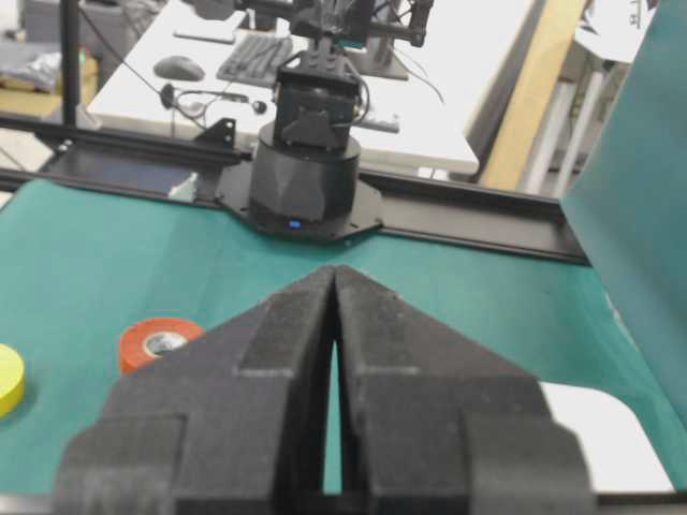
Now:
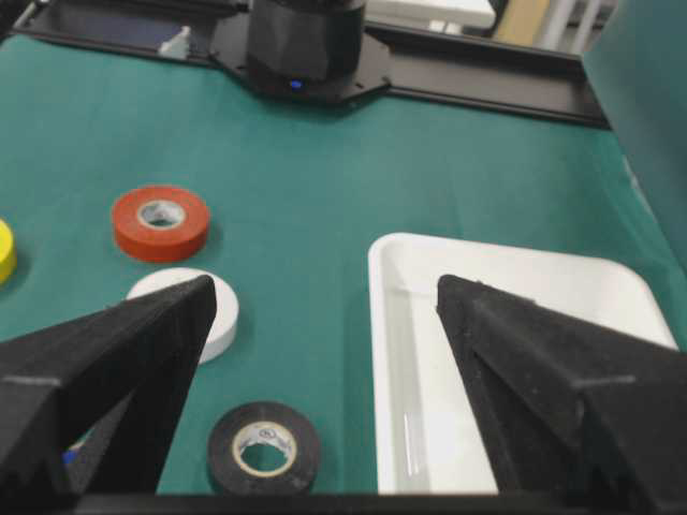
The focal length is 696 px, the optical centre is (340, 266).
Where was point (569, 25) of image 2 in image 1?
[550, 170]
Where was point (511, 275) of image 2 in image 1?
hidden
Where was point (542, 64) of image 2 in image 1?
[524, 207]
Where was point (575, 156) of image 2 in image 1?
[559, 291]
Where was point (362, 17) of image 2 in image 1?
[356, 165]
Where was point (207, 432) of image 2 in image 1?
out of view
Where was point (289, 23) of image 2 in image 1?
[289, 170]
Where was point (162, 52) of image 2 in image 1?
[171, 195]
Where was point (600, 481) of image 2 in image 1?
on the gripper
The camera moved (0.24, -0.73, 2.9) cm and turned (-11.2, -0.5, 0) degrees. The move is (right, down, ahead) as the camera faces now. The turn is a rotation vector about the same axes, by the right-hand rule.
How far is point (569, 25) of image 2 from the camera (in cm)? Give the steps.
In image 1: (550, 170)
Lens distortion: small
With the camera's turn undone = (550, 170) rotated by (11.2, 0.5, 0) degrees = (567, 25)
Parallax in x = 567 - 569 = -2 px, too small to triangulate
Estimated depth ~ 278.0 cm
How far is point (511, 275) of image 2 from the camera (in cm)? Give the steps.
In image 1: hidden, so can't triangulate
Estimated depth ~ 54.9 cm
